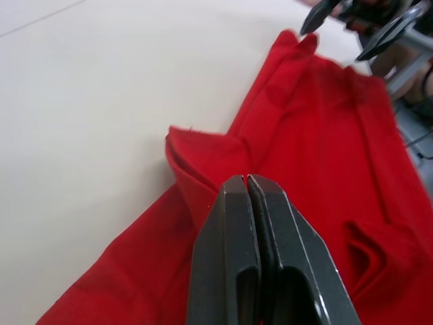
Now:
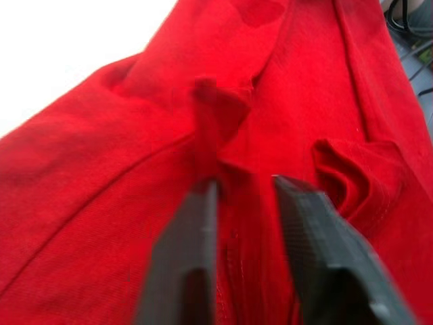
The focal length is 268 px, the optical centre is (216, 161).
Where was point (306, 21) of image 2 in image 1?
[338, 126]
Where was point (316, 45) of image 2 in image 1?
[346, 146]
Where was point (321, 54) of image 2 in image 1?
[350, 153]
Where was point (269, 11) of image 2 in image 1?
[311, 119]
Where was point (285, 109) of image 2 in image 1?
[325, 196]
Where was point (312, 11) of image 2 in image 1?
[342, 118]
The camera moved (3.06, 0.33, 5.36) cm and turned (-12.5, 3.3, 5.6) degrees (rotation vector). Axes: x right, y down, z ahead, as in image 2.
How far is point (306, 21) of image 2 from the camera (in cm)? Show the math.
Same point in image 1: (338, 126)
Lens distortion: small
With the camera's turn undone = (338, 126) rotated by (12.5, -3.3, -5.6) degrees = (319, 54)
Disparity in y = 54 - 21 = 33 px
Pixels from centre = 54 - 161 = -107 px
Depth = (focal length * move down - pixels from centre * move ahead) / disparity = (268 * 0.33 - (-107) * 5.36) / 33 = (88.44 - (-573.52)) / 33 = 661.96 / 33 = 20.1 cm
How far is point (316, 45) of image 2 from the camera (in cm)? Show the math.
Same point in image 1: (346, 146)
Lens distortion: small
With the camera's turn undone = (346, 146) rotated by (12.5, -3.3, -5.6) degrees = (327, 75)
Disparity in y = 75 - 45 = 30 px
Pixels from centre = 75 - 161 = -86 px
Depth = (focal length * move down - pixels from centre * move ahead) / disparity = (268 * 0.33 - (-86) * 5.36) / 30 = (88.44 - (-460.96)) / 30 = 549.4 / 30 = 18.3 cm
